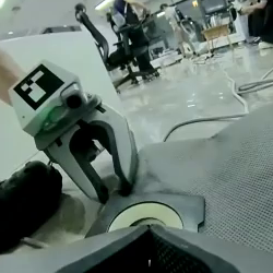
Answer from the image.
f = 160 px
<question>Roughly how far is the point at (30, 77) from the point at (223, 76) in the actual scene? A rough figure will do.</question>
<answer>Approx. 26 inches.</answer>
<question>Give me the range from the camera to the point at (19, 139). A rough figure will do.</question>
<answer>Approx. 27 inches.</answer>
<question>Work out whether the point at (62, 58) or the point at (5, 138) is the more distant one.</question>
<answer>The point at (62, 58).</answer>
<question>How far away from the viewer does the point at (30, 77) sit? A rough figure will do.</question>
<answer>Approx. 8 inches.</answer>
<question>Find the depth of the point at (131, 102). A rough figure will do.</question>
<answer>Approx. 35 inches.</answer>
<question>what depth is the point at (138, 16) at
A rough figure will do.</question>
<answer>Approx. 84 inches.</answer>
